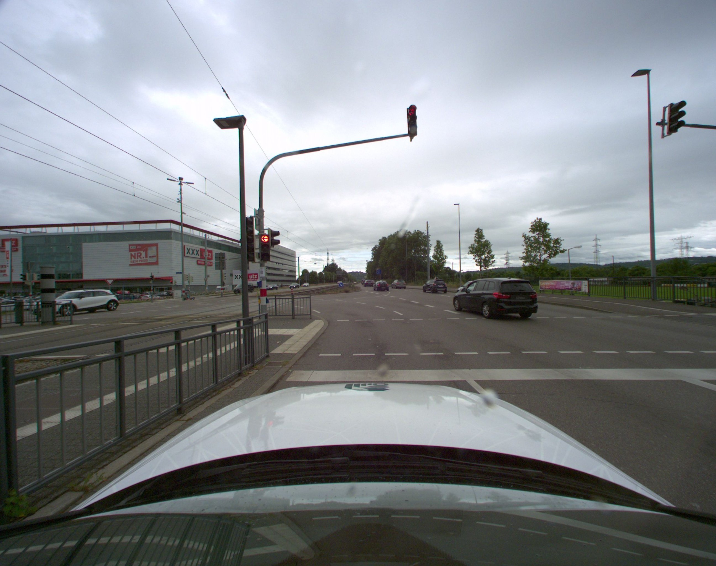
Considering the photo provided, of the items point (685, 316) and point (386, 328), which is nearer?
point (386, 328)

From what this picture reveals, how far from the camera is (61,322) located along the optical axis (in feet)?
38.4

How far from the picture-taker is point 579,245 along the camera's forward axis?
1047 inches

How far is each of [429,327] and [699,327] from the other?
26.1 feet

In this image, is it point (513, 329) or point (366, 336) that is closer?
point (366, 336)

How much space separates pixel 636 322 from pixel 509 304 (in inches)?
166

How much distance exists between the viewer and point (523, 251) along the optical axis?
26.2m

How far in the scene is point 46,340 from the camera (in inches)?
315

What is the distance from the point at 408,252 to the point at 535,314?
53814mm

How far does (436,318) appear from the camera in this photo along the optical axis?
10803mm

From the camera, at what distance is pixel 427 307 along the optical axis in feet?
50.7

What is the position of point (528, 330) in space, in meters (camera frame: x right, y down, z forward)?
(4.91, 1.45, 7.97)

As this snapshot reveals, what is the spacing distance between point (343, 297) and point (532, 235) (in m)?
18.5

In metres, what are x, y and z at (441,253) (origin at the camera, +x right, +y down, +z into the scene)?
(13.81, -4.94, 47.33)

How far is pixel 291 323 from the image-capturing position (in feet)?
32.6

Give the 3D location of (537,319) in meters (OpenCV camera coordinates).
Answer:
(6.58, 1.42, 10.08)

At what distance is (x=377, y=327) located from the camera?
9.06 meters

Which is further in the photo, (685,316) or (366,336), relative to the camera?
(685,316)

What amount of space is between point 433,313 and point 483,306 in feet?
7.33

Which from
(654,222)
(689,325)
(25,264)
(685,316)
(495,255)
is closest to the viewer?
(689,325)

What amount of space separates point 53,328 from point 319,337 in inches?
443

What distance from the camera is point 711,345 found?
19.8 feet

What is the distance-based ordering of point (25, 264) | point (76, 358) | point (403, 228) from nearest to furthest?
1. point (76, 358)
2. point (25, 264)
3. point (403, 228)
